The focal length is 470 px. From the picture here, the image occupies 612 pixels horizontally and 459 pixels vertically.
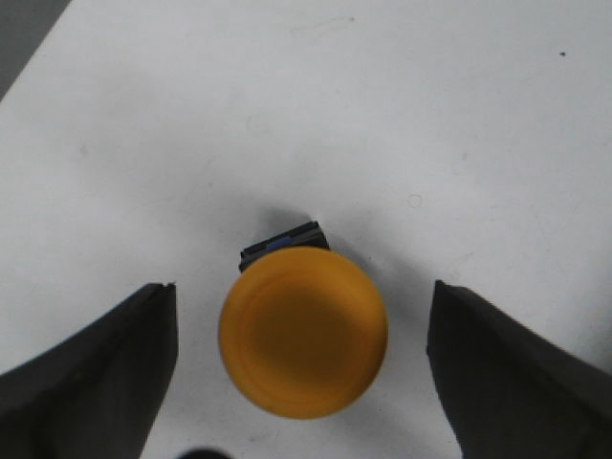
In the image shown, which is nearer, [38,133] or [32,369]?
[32,369]

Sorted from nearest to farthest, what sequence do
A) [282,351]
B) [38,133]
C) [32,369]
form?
[32,369], [282,351], [38,133]

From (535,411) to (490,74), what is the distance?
14.1 centimetres

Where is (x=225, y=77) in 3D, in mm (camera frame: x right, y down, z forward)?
(-31, -50, 181)

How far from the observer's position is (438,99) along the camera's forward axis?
0.183 meters

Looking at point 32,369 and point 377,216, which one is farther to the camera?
point 377,216

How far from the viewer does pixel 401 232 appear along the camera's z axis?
183mm

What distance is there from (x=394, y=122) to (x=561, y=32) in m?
0.074

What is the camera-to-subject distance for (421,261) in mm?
183

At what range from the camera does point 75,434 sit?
0.229 feet

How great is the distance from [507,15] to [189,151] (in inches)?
5.26

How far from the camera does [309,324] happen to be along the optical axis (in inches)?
4.11

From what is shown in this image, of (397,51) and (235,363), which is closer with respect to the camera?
(235,363)

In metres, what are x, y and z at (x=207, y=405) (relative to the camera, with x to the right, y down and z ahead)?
(-0.038, 0.076, 0.181)

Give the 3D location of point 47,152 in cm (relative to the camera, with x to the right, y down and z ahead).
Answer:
(-9.8, -2.1, 17.9)

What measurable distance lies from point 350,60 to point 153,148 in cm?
8.3

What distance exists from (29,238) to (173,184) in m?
0.058

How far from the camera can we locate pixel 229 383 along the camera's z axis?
182 mm

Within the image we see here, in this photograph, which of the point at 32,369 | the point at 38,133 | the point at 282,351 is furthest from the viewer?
the point at 38,133

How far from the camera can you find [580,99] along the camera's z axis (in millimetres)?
184

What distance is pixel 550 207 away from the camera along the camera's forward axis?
0.604 feet

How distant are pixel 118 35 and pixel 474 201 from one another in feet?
0.495

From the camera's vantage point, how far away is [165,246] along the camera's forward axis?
18.1cm
